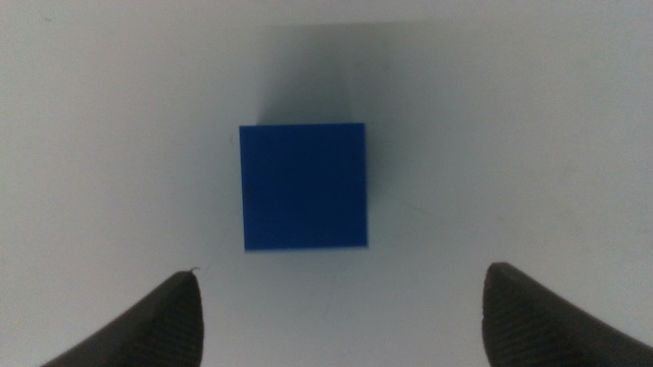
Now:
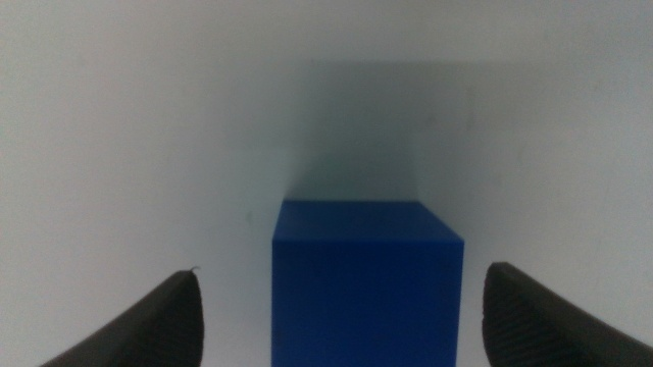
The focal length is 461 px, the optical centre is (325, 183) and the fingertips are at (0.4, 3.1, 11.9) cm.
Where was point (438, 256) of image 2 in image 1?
[349, 137]
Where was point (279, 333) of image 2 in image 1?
[244, 186]
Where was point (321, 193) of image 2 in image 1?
[281, 119]
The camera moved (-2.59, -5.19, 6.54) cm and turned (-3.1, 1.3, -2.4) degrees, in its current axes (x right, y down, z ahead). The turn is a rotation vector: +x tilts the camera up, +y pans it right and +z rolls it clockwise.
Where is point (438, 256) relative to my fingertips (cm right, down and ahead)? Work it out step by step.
In image 1: (349, 137)
Lens distortion: small
Corrected for the turn = (349, 137) rotated by (3.1, -1.3, 2.4) degrees = (341, 113)
Shift in y = 113 - 256 = -143 px
Pixels from centre = 113 - 183 = -70 px
Depth = (focal length * move down - pixels from centre * move ahead) / shift = (461 * (-5.19) - (-70) * 6.54) / (-143) = (-2392.59 - (-457.8)) / (-143) = -1934.79 / (-143) = 13.5 cm
Right of the camera = (x - centre x) * depth / focal length = (438 - 325) * 13.5 / 461 = 3.3 cm
Down from the camera = (y - centre y) * depth / focal length = (256 - 183) * 13.5 / 461 = 2.1 cm
From the fingertips = (right, down, depth) - fingertips = (3.3, 2.1, 13.5) - (0.4, 3.1, 11.9) = (2.9, -1.0, 1.6) cm
Would closing now pinch that exact spot? no
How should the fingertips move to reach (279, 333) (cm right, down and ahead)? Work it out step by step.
In image 1: (244, 186)
Lens distortion: small
Corrected for the turn = (244, 186) rotated by (3.1, -1.3, 2.4) degrees = (234, 157)
Shift in y = 157 - 333 = -176 px
Pixels from centre = 157 - 183 = -26 px
Depth = (focal length * move down - pixels from centre * move ahead) / shift = (461 * (-5.19) - (-26) * 6.54) / (-176) = (-2392.59 - (-170.04)) / (-176) = -2222.55 / (-176) = 12.6 cm
Right of the camera = (x - centre x) * depth / focal length = (279 - 325) * 12.6 / 461 = -1.3 cm
Down from the camera = (y - centre y) * depth / focal length = (333 - 183) * 12.6 / 461 = 4.1 cm
From the fingertips = (right, down, depth) - fingertips = (-1.3, 4.1, 12.6) - (0.4, 3.1, 11.9) = (-1.7, 1.0, 0.7) cm
Would closing now pinch that exact spot? maybe
